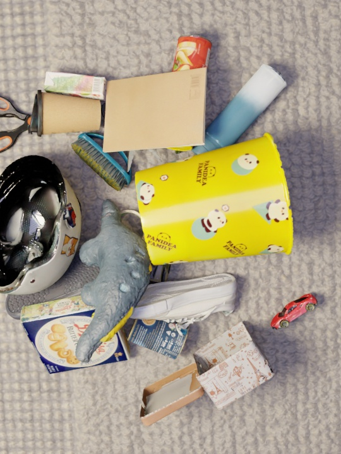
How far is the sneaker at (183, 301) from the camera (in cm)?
116.6
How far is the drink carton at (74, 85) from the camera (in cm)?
118.0
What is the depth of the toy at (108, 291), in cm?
109.7
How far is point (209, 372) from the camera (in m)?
1.103
